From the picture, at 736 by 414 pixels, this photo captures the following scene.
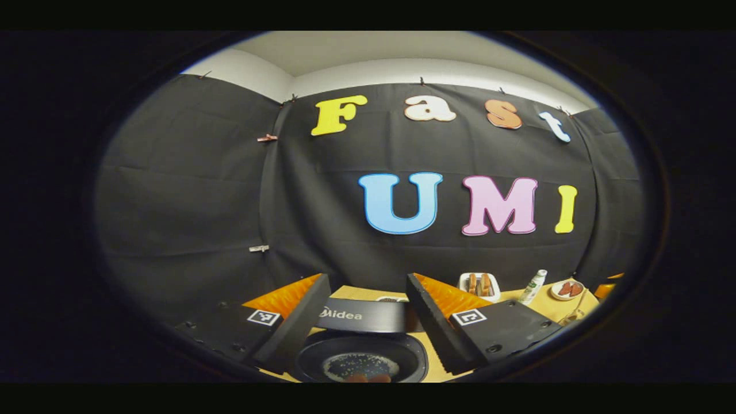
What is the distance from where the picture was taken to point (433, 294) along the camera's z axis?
10.8 cm

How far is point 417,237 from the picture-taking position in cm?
71.7

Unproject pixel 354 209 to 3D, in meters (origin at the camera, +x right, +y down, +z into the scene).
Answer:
(-0.055, -0.008, 0.747)

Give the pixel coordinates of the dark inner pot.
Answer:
(361,359)

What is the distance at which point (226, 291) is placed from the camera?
58.5 cm

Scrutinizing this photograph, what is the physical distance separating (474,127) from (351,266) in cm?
87.5

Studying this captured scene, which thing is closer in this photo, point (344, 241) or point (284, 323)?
point (284, 323)

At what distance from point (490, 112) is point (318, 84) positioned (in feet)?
3.209

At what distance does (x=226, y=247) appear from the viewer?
63.4 centimetres

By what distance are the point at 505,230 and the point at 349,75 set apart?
1.214 meters

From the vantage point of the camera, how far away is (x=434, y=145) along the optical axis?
0.657m

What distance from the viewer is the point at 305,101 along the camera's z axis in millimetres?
729

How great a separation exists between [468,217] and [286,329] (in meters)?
0.739

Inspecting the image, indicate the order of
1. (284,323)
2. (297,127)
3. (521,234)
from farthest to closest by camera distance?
(297,127) > (521,234) > (284,323)

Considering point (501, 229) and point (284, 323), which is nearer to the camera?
point (284, 323)

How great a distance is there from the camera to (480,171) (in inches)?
24.79

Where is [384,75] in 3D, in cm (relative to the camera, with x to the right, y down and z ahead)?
(9.1, -86.1, 74.8)

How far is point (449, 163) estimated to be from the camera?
0.660 meters
